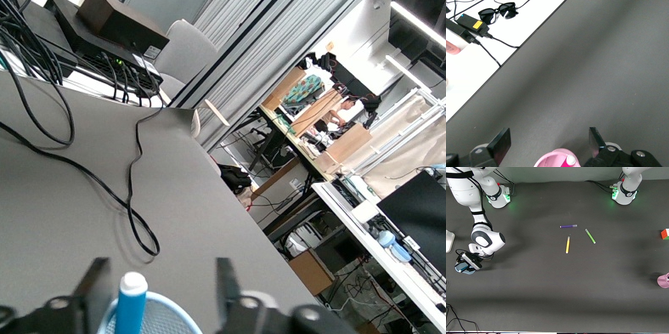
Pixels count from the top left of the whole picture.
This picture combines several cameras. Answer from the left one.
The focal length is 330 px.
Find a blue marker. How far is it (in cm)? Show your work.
Location: (130, 318)
Endpoints: (115, 317), (143, 321)
Size in the image = √((143 − 115)² + (321 − 317)²) = 28 px
True size ≈ 1.1 cm
Distance from the camera = focal length × true size / size in the image = 330 × 1.1 / 28 = 13.0 cm
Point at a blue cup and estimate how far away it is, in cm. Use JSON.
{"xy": [168, 331], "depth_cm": 23.2}
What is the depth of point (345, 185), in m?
2.230
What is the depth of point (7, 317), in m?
0.106
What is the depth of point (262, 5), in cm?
69.3
